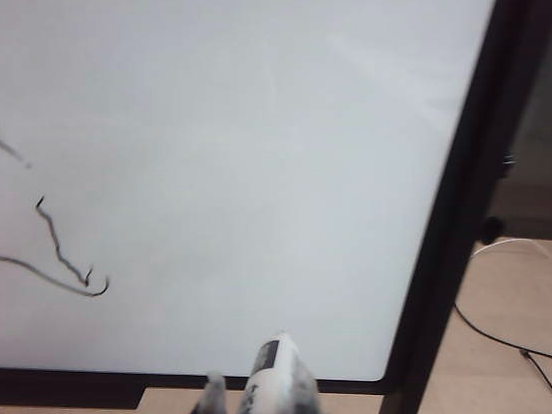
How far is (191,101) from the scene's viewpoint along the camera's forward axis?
30.9 cm

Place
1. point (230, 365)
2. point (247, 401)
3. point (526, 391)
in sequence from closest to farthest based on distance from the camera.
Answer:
1. point (247, 401)
2. point (230, 365)
3. point (526, 391)

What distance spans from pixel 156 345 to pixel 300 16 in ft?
0.959

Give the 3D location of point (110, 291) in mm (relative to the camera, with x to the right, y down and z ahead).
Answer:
(-133, 68, 377)

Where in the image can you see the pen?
(272,369)

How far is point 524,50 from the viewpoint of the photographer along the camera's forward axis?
27.6 cm

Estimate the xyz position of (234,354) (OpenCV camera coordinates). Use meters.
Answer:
(-0.037, 0.132, 0.410)

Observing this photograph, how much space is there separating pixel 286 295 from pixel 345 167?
0.401ft

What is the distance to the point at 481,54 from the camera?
0.291m

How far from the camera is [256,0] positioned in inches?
11.05

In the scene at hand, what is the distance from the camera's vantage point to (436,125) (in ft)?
1.033

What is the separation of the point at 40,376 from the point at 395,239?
1.082ft

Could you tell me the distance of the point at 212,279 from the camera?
37.4cm

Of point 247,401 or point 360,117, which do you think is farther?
point 360,117

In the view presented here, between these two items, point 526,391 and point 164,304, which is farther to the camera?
point 526,391

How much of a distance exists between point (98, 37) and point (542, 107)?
7.466ft

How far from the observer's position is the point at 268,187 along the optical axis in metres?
0.338

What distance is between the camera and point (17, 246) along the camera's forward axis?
0.357m
